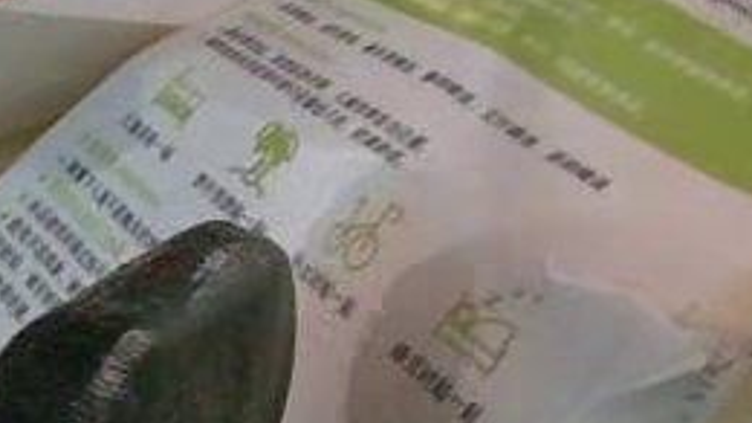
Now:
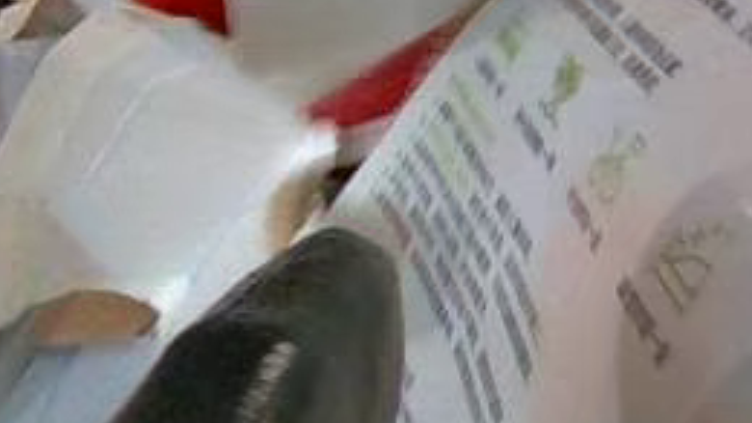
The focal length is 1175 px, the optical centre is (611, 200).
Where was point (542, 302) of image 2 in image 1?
hidden
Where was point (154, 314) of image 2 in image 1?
out of view
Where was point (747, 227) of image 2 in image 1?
moved
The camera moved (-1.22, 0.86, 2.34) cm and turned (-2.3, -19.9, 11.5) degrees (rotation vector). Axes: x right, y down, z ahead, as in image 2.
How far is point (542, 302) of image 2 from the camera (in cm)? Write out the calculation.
Same point in image 1: hidden, so can't triangulate
Depth by eye ~ 12.3 cm
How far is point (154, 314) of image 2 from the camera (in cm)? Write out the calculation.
Same point in image 1: out of view, so can't triangulate
Depth by eye ~ 22.6 cm
